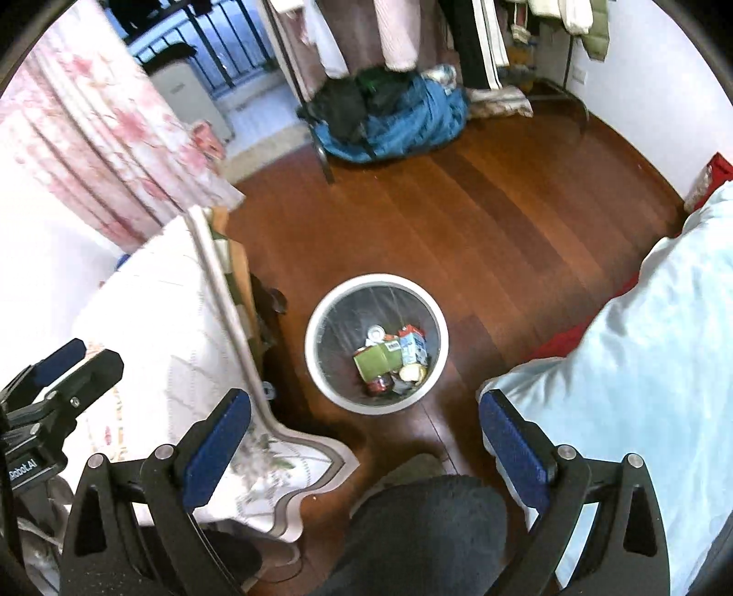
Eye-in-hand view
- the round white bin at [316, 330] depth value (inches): 20
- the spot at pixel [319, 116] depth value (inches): 37
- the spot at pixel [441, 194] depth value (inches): 35
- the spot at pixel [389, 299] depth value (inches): 22
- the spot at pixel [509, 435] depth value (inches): 3
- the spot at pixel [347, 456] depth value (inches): 17
